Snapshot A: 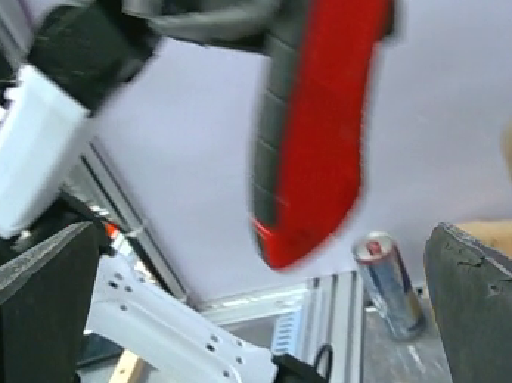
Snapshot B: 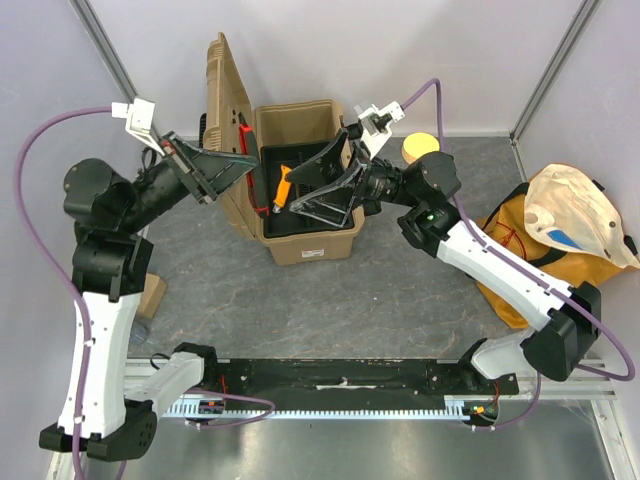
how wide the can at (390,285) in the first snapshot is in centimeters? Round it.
5 cm
